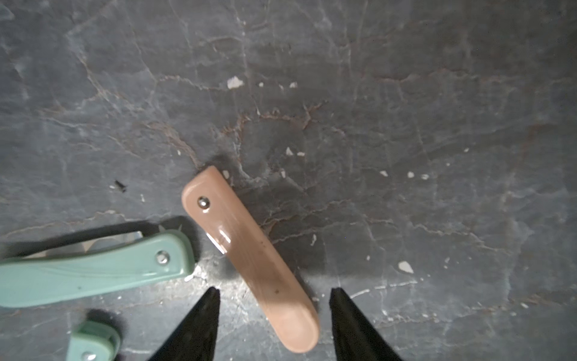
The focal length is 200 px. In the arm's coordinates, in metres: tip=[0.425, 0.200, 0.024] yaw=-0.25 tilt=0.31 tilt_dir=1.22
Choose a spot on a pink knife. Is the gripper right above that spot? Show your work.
Pink knife: pixel (250, 256)
Where the gripper would land: (278, 287)
Offset right in the image ~ -0.014 m
Offset up in the image ~ 0.015 m
Image right, in the arm's axes = (cos(yaw), sin(yaw)) = (cos(-0.25), sin(-0.25)) = (0.969, -0.247)
Image up, in the arm's axes = (-sin(yaw), cos(yaw)) = (0.247, 0.969)
Move = offset right * image right + offset up * image up = -0.014 * (0.969, -0.247) + 0.015 * (0.247, 0.969) = (-0.010, 0.018) m
Target = tip + move = (0.425, 0.200) + (-0.010, 0.018) = (0.415, 0.218) m
Length of the move = sqrt((-0.010)**2 + 0.018**2) = 0.021 m
Lined up (within 0.02 m)? 0.021 >= 0.02, so no
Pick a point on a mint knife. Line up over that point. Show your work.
Mint knife: pixel (93, 271)
Where the gripper would land: (278, 287)
Offset right in the image ~ -0.086 m
Offset up in the image ~ 0.011 m
Image right, in the arm's axes = (cos(yaw), sin(yaw)) = (cos(-0.25), sin(-0.25)) = (0.969, -0.247)
Image up, in the arm's axes = (-sin(yaw), cos(yaw)) = (0.247, 0.969)
Move = offset right * image right + offset up * image up = -0.086 * (0.969, -0.247) + 0.011 * (0.247, 0.969) = (-0.081, 0.032) m
Target = tip + move = (0.425, 0.200) + (-0.081, 0.032) = (0.344, 0.232) m
Length of the move = sqrt((-0.081)**2 + 0.032**2) = 0.087 m
Lined up before moving (within 0.02 m)? 0.087 >= 0.02, so no
